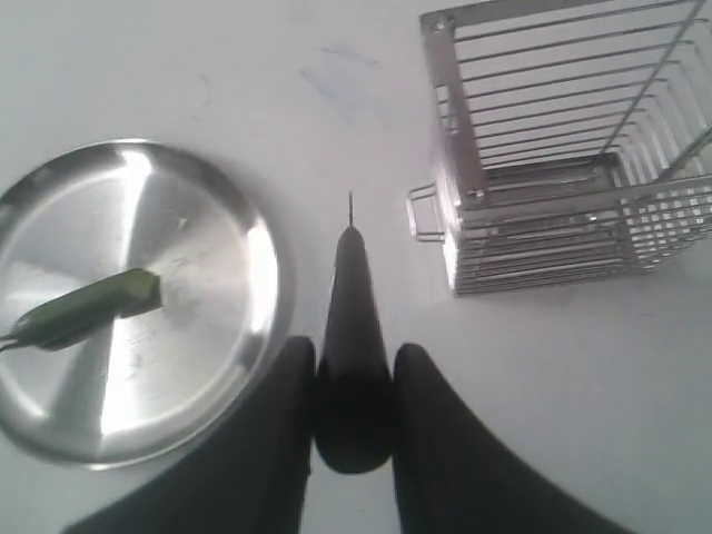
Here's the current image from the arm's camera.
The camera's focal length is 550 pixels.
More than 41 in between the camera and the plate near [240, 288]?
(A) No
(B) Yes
A

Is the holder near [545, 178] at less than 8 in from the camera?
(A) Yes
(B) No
B

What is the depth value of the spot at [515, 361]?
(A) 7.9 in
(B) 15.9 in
B

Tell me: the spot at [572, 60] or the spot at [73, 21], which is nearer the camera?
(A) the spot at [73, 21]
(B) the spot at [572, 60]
B

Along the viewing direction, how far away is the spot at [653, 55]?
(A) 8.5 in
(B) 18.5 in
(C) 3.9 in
B

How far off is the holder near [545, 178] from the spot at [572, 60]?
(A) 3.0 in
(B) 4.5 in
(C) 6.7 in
B

